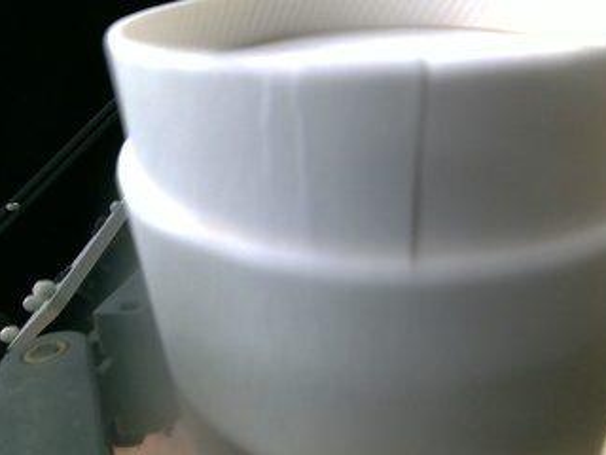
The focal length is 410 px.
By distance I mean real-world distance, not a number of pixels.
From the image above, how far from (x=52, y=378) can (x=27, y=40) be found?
1238 millimetres

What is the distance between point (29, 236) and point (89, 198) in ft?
0.55

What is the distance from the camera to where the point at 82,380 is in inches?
2.41

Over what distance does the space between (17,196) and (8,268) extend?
18.3 centimetres

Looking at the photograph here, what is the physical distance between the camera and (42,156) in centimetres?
107.8

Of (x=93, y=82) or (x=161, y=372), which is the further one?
(x=93, y=82)

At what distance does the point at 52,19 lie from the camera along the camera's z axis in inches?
41.14

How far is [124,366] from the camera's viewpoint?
71 mm

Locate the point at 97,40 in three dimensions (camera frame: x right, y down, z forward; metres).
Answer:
(-0.521, -0.476, 1.089)

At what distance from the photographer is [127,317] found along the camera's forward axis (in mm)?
70

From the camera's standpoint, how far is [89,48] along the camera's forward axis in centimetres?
108.4

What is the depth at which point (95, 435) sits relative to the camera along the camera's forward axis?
0.05m

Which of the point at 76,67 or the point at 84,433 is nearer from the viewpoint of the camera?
the point at 84,433

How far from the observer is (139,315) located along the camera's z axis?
0.233ft

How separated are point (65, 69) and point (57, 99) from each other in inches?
3.06

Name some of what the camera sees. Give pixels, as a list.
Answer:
- cup (391, 313)

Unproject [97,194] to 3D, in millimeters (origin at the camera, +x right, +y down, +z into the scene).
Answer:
(-541, -88, 1135)
